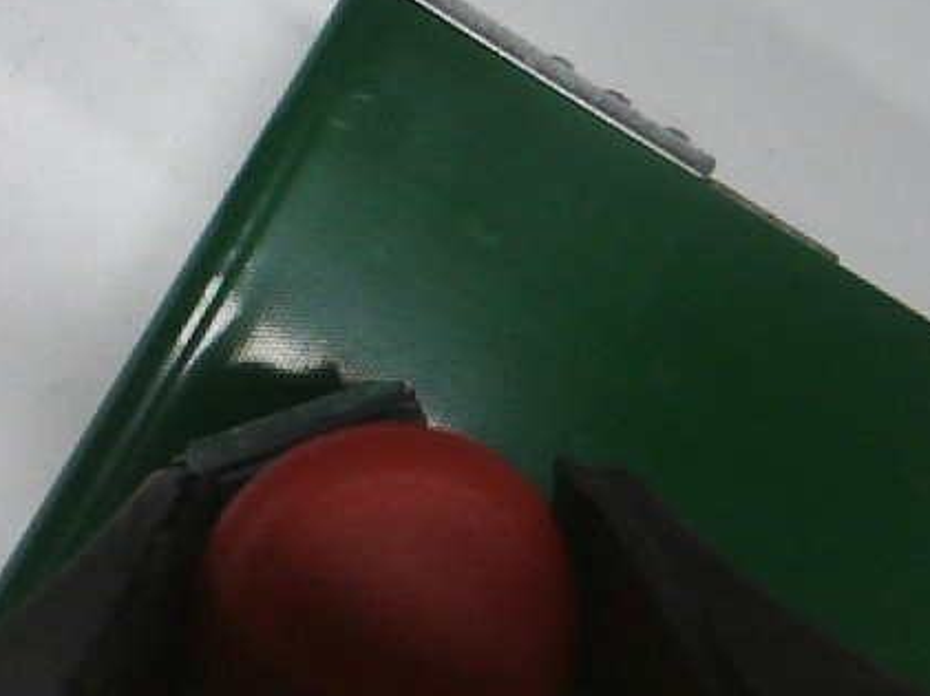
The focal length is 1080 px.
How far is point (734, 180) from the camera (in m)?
0.290
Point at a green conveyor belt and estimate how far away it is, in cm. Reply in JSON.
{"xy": [626, 343], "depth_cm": 20.9}
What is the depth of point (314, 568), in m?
0.103
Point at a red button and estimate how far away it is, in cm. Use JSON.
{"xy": [387, 626], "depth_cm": 10.2}
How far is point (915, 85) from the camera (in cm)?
30.0
